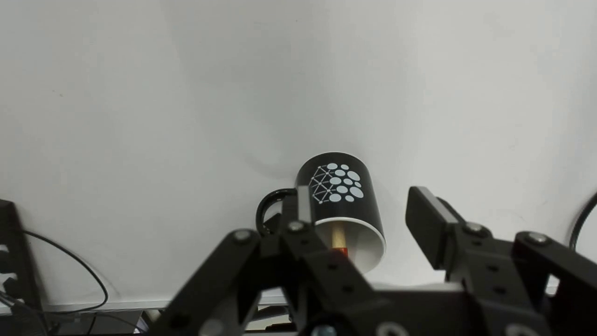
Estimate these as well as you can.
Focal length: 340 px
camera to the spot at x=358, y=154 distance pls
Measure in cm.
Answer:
35.9 cm
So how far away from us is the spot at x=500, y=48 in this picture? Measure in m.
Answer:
0.291 m
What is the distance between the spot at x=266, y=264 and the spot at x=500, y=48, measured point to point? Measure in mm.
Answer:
287 mm
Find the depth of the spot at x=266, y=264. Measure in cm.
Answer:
11.5 cm
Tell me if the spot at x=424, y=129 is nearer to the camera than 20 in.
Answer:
Yes
